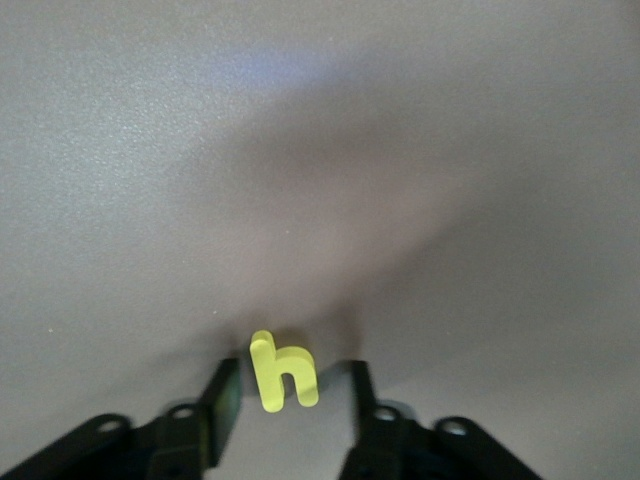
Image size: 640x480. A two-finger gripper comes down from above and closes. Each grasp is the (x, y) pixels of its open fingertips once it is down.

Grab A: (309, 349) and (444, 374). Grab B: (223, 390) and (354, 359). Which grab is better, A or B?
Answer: B

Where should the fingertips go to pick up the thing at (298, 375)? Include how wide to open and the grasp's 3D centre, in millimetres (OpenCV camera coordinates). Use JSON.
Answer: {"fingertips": [[231, 372], [342, 356]], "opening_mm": 45, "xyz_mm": [-14, 50, 157]}

